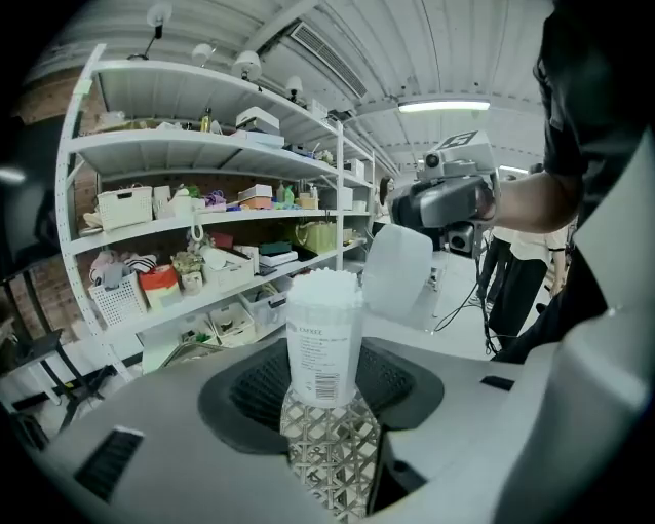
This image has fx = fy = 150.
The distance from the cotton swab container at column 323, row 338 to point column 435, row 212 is 0.1 m.
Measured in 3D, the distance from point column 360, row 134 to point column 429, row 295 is 3.0 m.
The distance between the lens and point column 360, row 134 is 2.4 m.
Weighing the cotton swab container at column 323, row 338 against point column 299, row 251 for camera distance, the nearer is the cotton swab container at column 323, row 338.
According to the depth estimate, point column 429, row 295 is 1.9 m from the camera.
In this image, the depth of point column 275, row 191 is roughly 1.6 m.
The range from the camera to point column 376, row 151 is 3.2 m.
